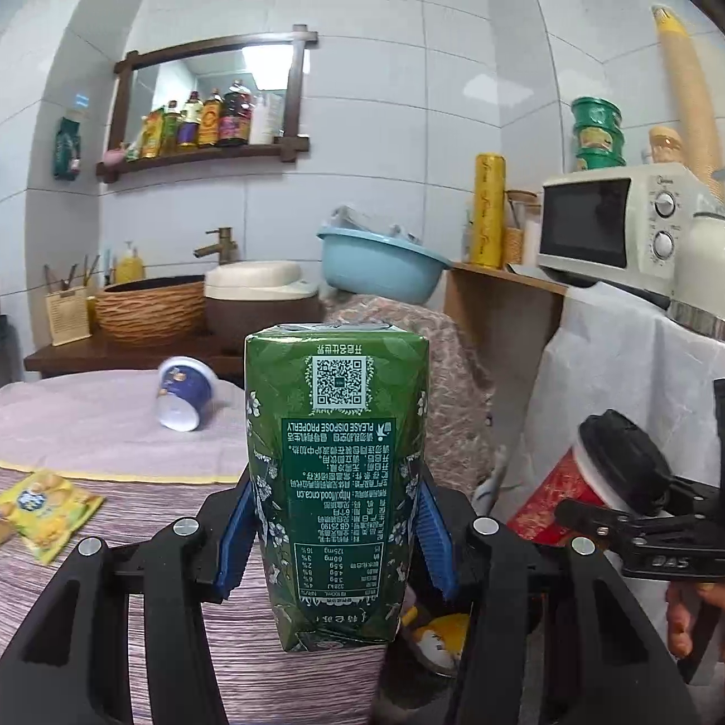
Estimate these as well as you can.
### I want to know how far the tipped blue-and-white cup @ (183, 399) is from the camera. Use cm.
~38.6 cm

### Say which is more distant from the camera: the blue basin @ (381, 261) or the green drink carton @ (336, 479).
the blue basin

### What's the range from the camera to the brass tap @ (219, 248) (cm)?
~95.4 cm

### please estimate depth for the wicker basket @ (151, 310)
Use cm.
~69.0 cm

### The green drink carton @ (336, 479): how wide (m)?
~0.046 m

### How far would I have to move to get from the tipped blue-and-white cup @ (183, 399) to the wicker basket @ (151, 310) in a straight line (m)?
~0.424 m

